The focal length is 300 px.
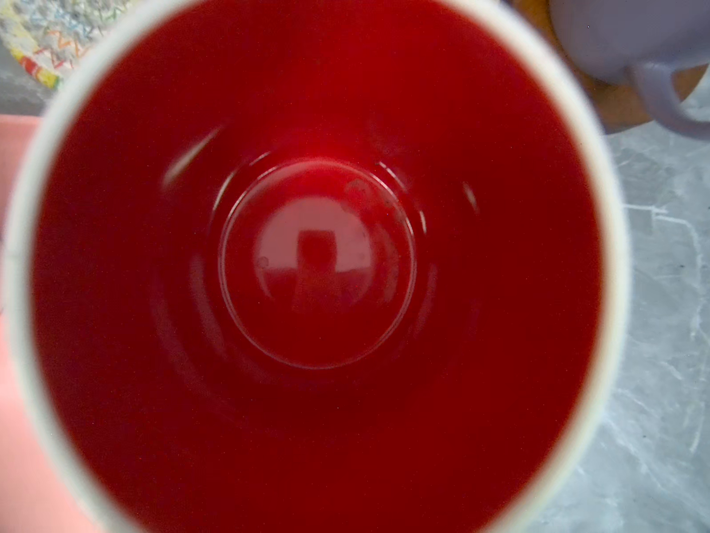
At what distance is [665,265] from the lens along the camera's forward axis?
181 millimetres

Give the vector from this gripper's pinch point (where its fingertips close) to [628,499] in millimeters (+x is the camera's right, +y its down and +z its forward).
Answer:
(159, 71, 89)

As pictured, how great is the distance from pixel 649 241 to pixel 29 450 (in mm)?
322

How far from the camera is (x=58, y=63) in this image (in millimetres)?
113

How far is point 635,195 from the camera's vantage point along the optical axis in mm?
176

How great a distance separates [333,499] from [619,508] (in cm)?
20.9

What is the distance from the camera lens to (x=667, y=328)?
0.18m

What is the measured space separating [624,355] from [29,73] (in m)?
0.31

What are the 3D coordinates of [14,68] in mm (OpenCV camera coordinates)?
(-150, -82, 114)

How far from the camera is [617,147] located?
0.17 m

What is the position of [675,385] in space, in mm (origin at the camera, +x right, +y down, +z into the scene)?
(173, 61, 186)

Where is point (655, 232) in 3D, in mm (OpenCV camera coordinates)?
(160, -18, 179)

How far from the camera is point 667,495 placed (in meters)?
0.19

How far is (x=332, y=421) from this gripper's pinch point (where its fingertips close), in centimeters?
1.2

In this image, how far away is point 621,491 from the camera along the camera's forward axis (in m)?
0.18

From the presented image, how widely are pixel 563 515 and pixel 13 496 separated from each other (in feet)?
0.89

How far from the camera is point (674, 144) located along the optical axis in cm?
17.9

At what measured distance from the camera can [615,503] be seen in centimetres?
18.3

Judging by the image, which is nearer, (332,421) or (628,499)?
(332,421)

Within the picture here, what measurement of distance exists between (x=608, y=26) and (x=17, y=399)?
29.4 cm
